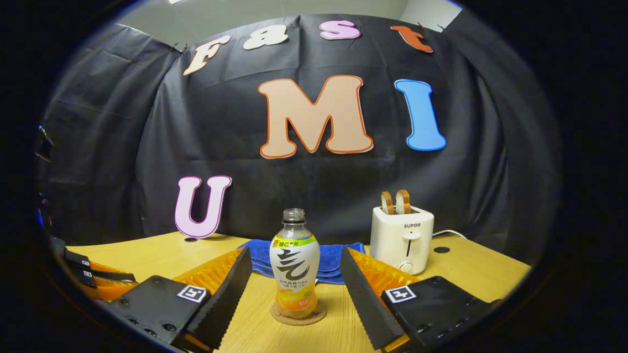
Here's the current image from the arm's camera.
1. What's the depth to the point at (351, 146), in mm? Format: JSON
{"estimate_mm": 610}
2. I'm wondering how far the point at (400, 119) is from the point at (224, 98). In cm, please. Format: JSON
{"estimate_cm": 73.8}
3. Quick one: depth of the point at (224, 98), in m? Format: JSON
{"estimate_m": 0.645}
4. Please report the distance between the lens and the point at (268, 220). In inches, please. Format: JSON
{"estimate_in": 26.7}
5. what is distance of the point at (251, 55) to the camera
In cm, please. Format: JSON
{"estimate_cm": 61.4}
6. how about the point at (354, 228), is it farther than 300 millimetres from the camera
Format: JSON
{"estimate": true}
